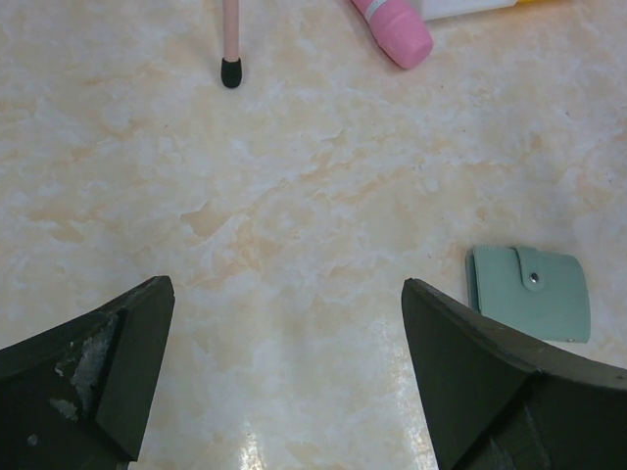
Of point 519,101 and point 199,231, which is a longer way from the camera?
Point 519,101
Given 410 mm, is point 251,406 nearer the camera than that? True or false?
True
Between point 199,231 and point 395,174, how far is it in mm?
About 191 mm
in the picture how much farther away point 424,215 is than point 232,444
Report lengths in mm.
About 88 mm
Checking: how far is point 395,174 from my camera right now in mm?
About 410 mm
